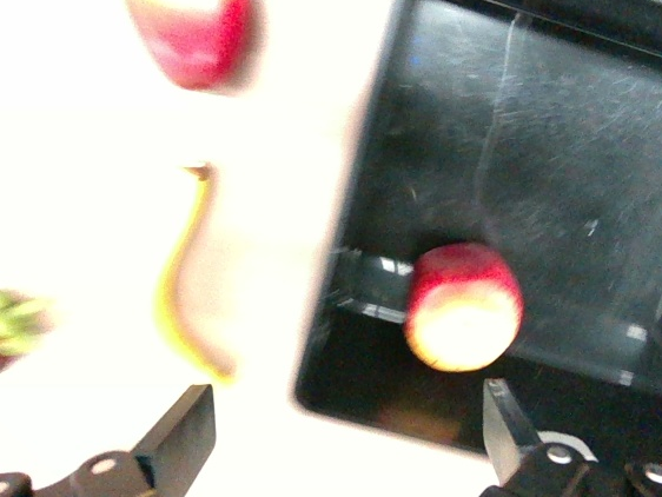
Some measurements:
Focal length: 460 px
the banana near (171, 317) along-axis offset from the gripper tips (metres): 0.184
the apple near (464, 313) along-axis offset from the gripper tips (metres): 0.088
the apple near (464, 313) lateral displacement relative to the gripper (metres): 0.056 to the right
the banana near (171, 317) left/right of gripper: left
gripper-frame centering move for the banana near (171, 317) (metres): 0.152 to the left; 0.030 down
